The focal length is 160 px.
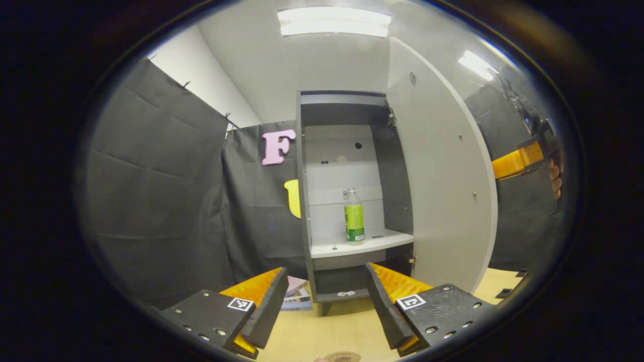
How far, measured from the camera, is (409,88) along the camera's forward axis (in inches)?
16.07

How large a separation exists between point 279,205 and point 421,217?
938 mm

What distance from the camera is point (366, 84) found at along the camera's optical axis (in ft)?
7.50

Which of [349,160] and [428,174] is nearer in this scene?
[428,174]

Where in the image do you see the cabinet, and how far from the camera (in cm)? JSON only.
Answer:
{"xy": [352, 201], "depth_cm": 55.9}

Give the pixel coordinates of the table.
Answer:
(322, 337)

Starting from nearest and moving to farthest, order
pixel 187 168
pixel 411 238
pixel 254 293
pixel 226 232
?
pixel 254 293 < pixel 411 238 < pixel 187 168 < pixel 226 232

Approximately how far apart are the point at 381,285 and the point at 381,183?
76.8 centimetres

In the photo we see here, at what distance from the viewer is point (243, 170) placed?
120.6 centimetres

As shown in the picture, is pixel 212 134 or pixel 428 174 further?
pixel 212 134

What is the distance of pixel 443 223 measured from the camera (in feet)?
1.09

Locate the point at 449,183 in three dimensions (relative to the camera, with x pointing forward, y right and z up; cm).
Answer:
(32.0, 32.7, -0.3)

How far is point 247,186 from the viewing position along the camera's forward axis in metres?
1.16

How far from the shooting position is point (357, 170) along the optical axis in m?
0.83

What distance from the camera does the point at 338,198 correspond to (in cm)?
79.1

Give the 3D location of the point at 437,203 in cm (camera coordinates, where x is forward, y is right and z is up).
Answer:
(36.5, 32.7, -6.8)

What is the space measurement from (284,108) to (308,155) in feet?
9.16

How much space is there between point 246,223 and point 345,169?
2.708 ft

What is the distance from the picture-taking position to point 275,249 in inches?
39.55
